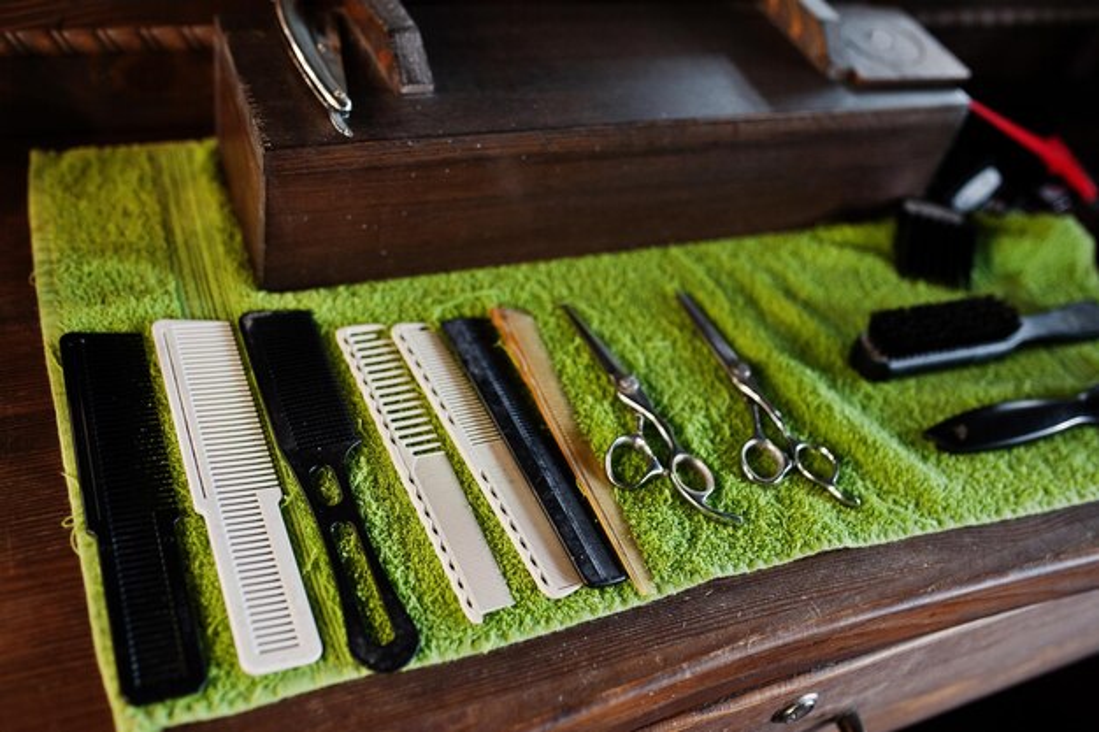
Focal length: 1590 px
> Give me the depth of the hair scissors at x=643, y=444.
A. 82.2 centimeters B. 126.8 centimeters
A.
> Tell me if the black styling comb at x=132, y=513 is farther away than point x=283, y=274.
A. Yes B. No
B.
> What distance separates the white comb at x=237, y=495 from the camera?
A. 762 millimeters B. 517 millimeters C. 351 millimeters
A.
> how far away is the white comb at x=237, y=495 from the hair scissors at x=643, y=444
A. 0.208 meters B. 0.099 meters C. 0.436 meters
A.
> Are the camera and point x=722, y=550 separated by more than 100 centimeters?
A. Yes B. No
B.
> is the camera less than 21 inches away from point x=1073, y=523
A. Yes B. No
B.
